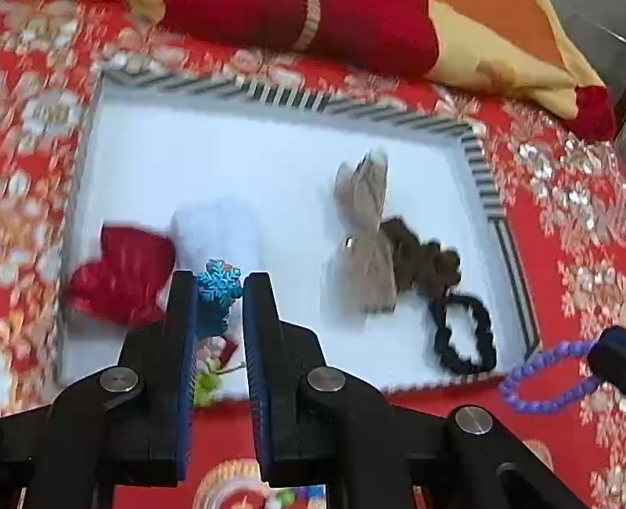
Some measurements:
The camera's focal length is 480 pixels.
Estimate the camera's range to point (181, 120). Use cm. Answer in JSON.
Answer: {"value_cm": 35}
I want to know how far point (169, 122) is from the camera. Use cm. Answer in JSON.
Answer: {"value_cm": 34}
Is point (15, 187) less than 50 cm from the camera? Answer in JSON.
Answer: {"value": true}
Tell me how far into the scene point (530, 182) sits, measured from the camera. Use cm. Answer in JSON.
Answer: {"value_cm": 48}
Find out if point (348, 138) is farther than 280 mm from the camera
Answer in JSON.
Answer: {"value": true}
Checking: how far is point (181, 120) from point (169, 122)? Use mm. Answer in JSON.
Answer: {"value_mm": 10}
